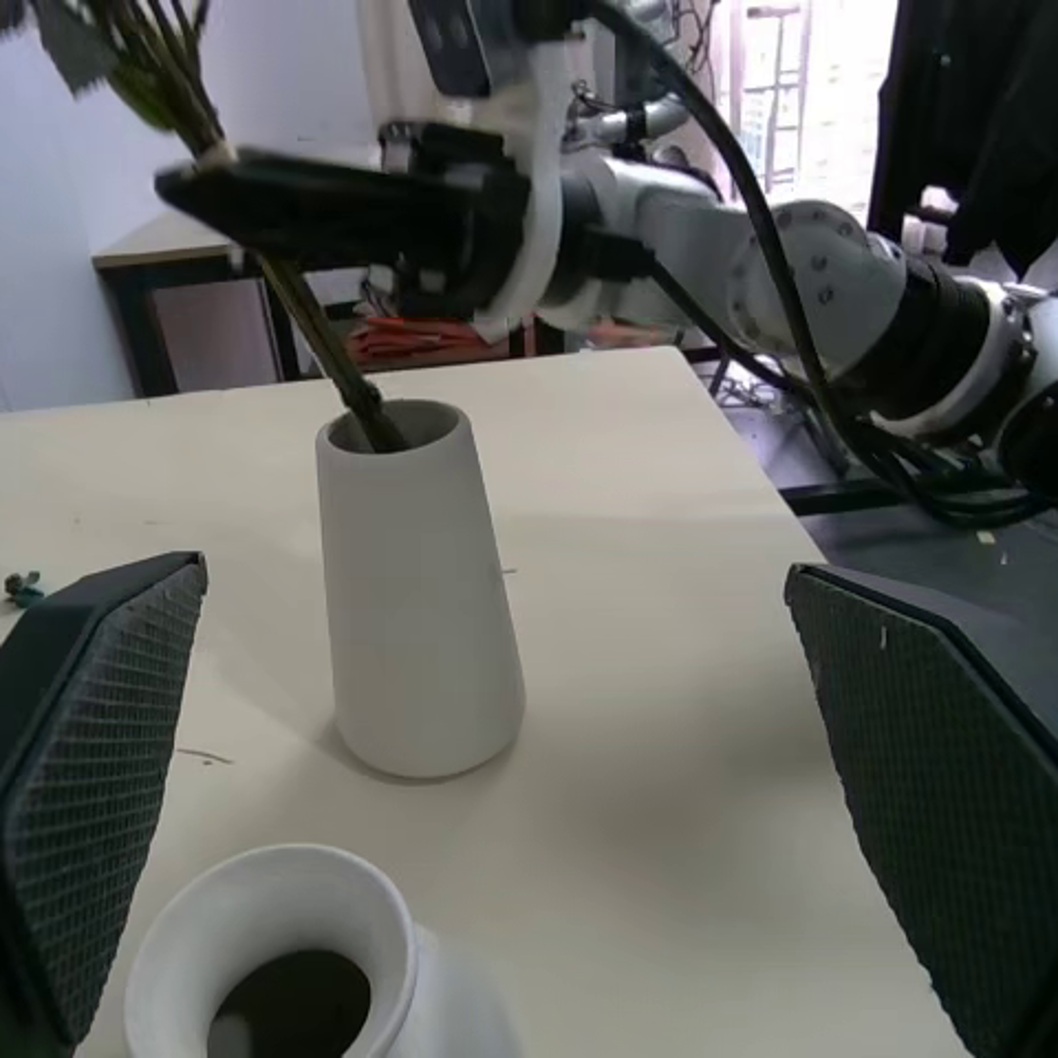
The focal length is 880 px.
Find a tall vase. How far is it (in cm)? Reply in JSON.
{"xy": [426, 671], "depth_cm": 33.9}
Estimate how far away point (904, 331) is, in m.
0.313
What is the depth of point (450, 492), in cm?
31.5
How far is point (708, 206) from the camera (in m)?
0.318
